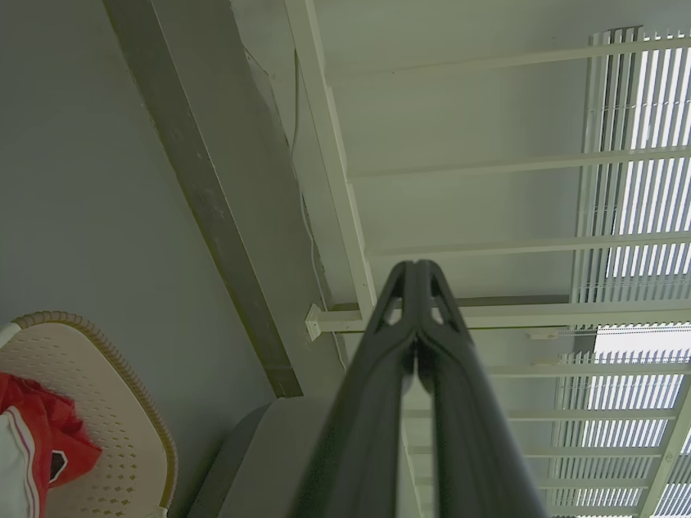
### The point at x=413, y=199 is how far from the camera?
Maybe 106.1 centimetres.

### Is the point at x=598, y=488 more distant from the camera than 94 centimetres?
yes

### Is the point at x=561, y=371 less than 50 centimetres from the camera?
no

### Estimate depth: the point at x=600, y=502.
Approximately 138.3 centimetres.

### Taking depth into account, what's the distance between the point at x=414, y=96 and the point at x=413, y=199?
approx 26.5 centimetres

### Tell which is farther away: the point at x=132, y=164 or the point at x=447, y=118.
Probably the point at x=447, y=118.

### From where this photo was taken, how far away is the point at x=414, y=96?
Depth: 91.5 centimetres.

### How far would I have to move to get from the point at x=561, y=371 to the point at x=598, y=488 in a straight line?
roughly 61.5 centimetres

